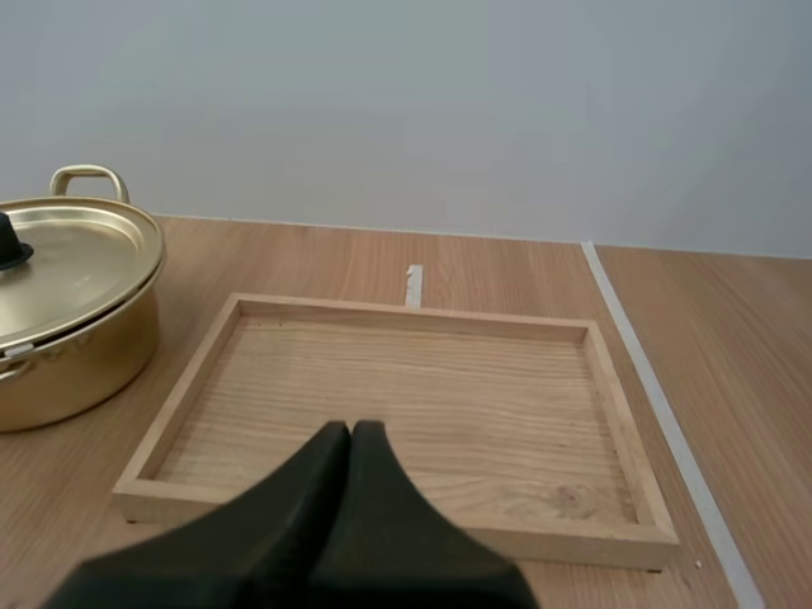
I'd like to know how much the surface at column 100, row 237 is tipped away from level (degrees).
11 deg

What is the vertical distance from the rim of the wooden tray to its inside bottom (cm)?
1.6 cm

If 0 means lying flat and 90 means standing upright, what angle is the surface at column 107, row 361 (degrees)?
76 deg

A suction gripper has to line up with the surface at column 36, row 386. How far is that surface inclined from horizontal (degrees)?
75 deg

